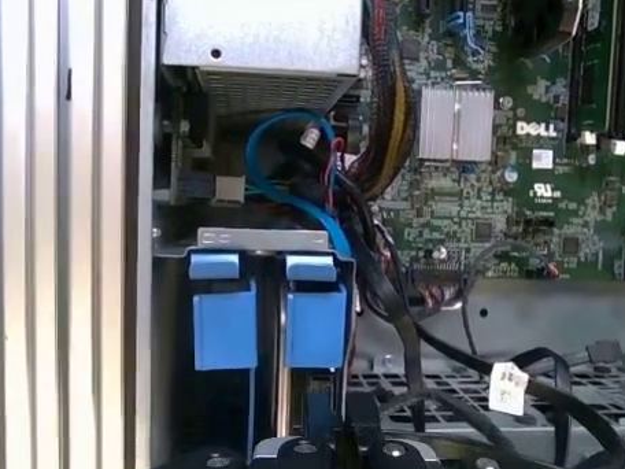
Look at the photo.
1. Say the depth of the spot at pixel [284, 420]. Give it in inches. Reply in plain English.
Its depth is about 7.6 inches.
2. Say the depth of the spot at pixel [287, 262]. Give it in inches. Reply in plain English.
Its depth is about 7.2 inches.
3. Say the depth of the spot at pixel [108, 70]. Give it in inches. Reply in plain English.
Its depth is about 12.8 inches.
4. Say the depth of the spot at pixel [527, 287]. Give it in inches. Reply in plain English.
Its depth is about 14.0 inches.
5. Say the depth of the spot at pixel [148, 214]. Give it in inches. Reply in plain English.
Its depth is about 6.5 inches.
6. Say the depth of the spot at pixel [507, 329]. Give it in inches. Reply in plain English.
Its depth is about 14.0 inches.
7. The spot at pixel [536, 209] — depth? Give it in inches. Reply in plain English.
That's 13.3 inches.
